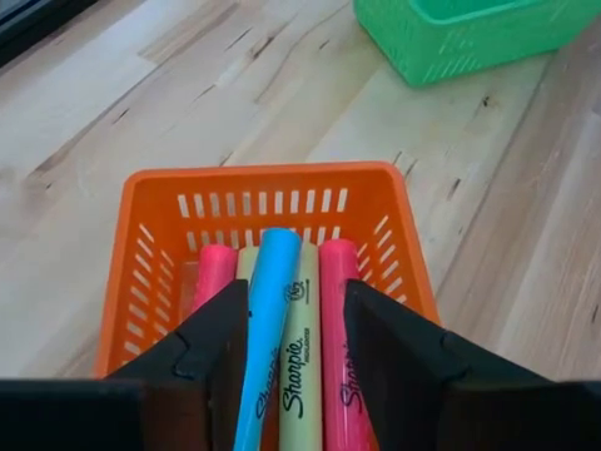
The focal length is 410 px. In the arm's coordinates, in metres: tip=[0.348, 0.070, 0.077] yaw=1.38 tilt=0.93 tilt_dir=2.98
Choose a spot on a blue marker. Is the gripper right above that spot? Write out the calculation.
Blue marker: pixel (266, 327)
Spot straight below the gripper: (295, 365)
Offset right in the image ≈ -0.011 m
Offset up in the image ≈ 0.010 m
Image right, in the arm's axes = (cos(yaw), sin(yaw)) = (cos(1.38), sin(1.38)) = (0.190, 0.982)
Image up, in the arm's axes = (-sin(yaw), cos(yaw)) = (-0.982, 0.190)
Move = offset right · image right + offset up · image up = -0.011 · (0.190, 0.982) + 0.010 · (-0.982, 0.190) = (-0.012, -0.009) m
Goal = tip + move = (0.348, 0.070) + (-0.012, -0.009) = (0.336, 0.061) m
Distance to move = √((-0.012)² + (-0.009)²) = 0.015 m
Lined up (within 0.02 m)? 0.015 < 0.02, so yes
